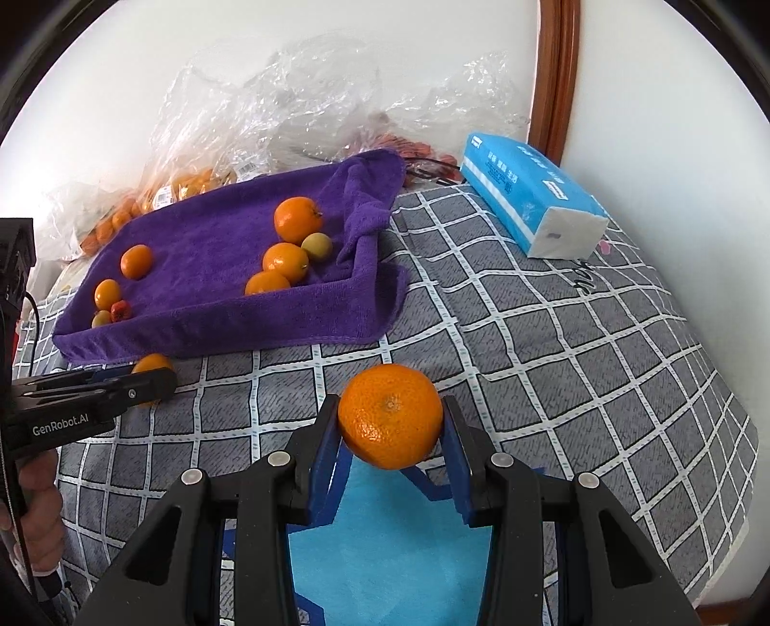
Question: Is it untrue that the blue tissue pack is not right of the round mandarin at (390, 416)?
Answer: Yes

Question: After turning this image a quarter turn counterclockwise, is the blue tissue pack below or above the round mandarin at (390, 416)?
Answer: Above

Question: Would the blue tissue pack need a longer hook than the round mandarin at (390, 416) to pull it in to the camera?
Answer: Yes

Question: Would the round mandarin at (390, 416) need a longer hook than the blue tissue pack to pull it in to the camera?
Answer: No

